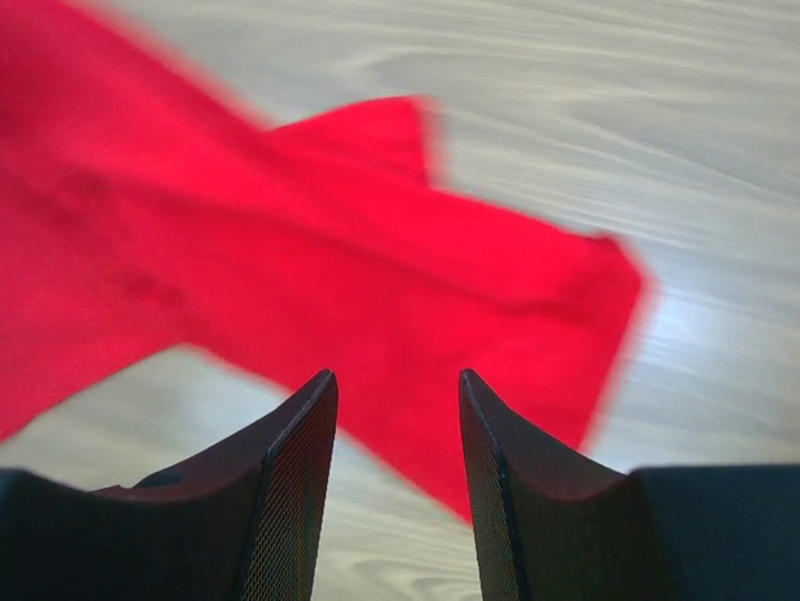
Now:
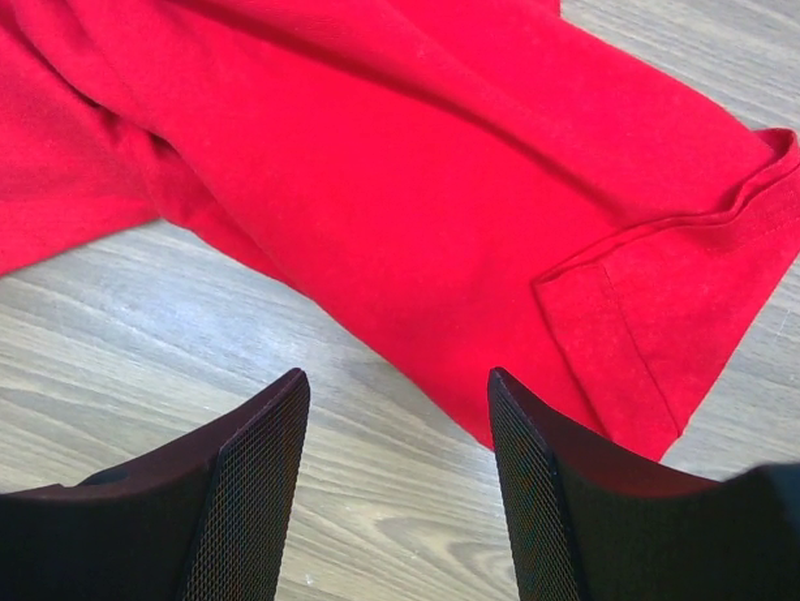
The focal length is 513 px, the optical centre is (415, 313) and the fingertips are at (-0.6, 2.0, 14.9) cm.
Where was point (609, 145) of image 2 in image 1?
[476, 261]
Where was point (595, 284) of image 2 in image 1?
[489, 359]
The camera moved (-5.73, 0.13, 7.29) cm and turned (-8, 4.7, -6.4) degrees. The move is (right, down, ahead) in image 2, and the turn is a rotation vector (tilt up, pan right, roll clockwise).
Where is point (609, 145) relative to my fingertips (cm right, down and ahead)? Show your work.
Match in image 1: (476, 261)
Lens distortion: small
Corrected for the turn = (476, 261) rotated by (8, -4.7, 6.4) degrees = (444, 193)
Parallax in x = 444 − 609 = -165 px
Pixels from centre = 444 − 415 = 29 px
Depth = (focal length × move right − pixels from centre × move ahead) / parallax = (513 × (-5.73) − 29 × 7.29) / (-165) = (-2939.49 − 211.41) / (-165) = -3150.9 / (-165) = 19.1 cm
Right of the camera = (x − centre x) × depth / focal length = (609 − 415) × 19.1 / 513 = 7.2 cm
Down from the camera = (y − centre y) × depth / focal length = (145 − 313) × 19.1 / 513 = -6.3 cm
Offset = (right, down, depth) − fingertips = (7.2, -6.3, 19.1) − (-0.6, 2.0, 14.9) = (7.8, -8.3, 4.2) cm
Is that point where the fingertips would close? no
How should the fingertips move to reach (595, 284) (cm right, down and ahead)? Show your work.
Match in image 1: (489, 359)
Lens distortion: small
Corrected for the turn = (489, 359) rotated by (8, -4.7, 6.4) degrees = (445, 293)
Parallax in x = 445 − 595 = -150 px
Pixels from centre = 445 − 415 = 30 px
Depth = (focal length × move right − pixels from centre × move ahead) / parallax = (513 × (-5.73) − 30 × 7.29) / (-150) = (-2939.49 − 218.7) / (-150) = -3158.19 / (-150) = 21.1 cm
Right of the camera = (x − centre x) × depth / focal length = (595 − 415) × 21.1 / 513 = 7.4 cm
Down from the camera = (y − centre y) × depth / focal length = (284 − 313) × 21.1 / 513 = -1.2 cm
Offset = (right, down, depth) − fingertips = (7.4, -1.2, 21.1) − (-0.6, 2.0, 14.9) = (8.0, -3.2, 6.2) cm
Is that point where the fingertips would close? no
